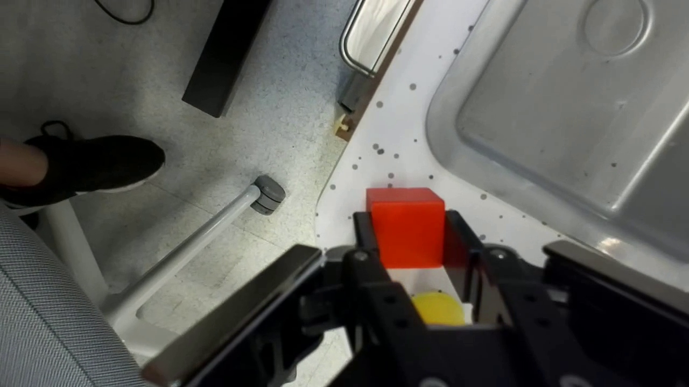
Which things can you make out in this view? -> A gripper, a red block, a yellow object, a metal tray or basin, a speckled white surface, a chair with a caster, and someone's foot in a black shoe.
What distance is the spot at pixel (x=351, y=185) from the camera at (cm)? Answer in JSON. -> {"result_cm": 19.7}
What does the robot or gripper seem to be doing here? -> Holding or grasping a block
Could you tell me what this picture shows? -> Seen from above, a black gripper has a block between its fingers near a metal tray or basin on a speckled white surface, with the floor, part of a chair and a person's shoe off to the left.
